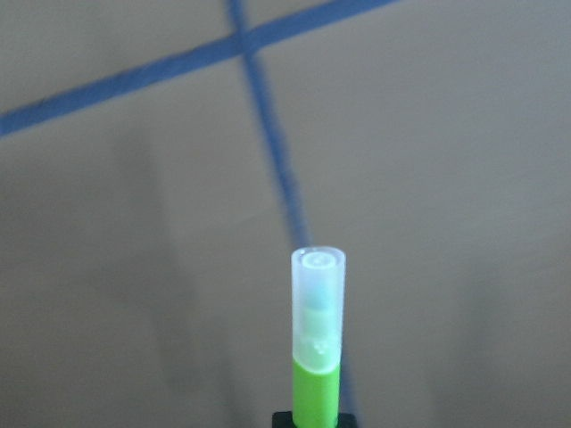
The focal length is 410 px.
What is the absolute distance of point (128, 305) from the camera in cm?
27.1

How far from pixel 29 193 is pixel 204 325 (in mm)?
138

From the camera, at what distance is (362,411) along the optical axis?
0.290m

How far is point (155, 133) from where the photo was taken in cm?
26.0

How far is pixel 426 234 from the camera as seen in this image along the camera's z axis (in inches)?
11.09

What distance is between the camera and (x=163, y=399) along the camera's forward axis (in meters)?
0.278

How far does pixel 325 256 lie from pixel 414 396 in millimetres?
207

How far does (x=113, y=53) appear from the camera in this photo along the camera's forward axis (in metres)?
0.253

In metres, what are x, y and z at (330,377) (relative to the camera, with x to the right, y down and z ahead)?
(0.015, 0.054, 0.139)

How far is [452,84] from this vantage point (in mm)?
272

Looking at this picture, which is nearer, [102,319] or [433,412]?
[102,319]

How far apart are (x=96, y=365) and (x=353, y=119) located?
0.234 meters

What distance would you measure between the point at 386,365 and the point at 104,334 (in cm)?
19.1

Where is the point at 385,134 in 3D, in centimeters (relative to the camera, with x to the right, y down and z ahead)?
(6.6, -5.4, 27.3)

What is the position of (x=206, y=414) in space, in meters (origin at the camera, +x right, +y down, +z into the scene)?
(-0.054, 0.134, 0.280)

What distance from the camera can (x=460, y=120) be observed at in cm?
27.5

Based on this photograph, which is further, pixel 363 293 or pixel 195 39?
pixel 363 293

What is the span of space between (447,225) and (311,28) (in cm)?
15.7

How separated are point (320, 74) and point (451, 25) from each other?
91 millimetres

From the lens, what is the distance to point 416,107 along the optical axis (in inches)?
10.71

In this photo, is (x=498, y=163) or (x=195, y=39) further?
(x=498, y=163)
